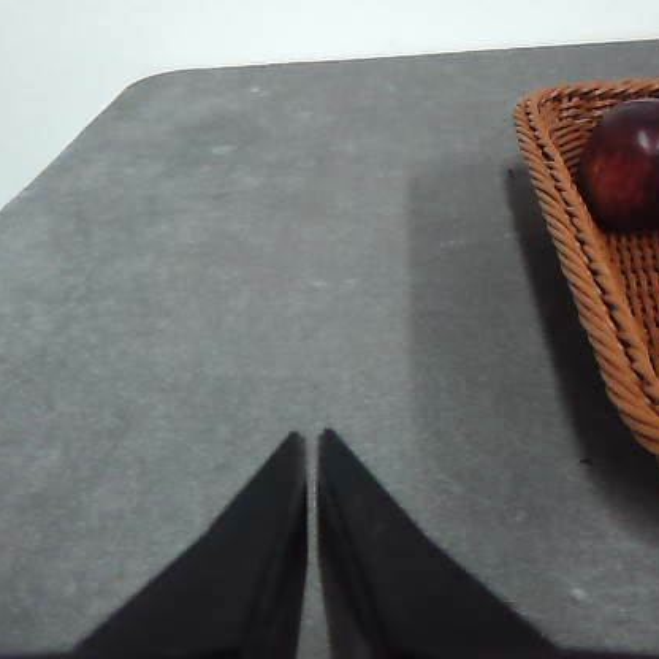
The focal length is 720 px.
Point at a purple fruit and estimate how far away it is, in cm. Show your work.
Position in the image: (648, 162)
Opposite edges: (645, 99), (645, 230)
Apparent size = 230 - 99 = 131 px
Real size ~ 6.4 cm
Distance = focal length * real size / apparent size = 720 * 6.4 / 131 = 35.2 cm
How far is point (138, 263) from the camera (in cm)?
41.5
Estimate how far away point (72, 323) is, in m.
0.370
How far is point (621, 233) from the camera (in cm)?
37.0
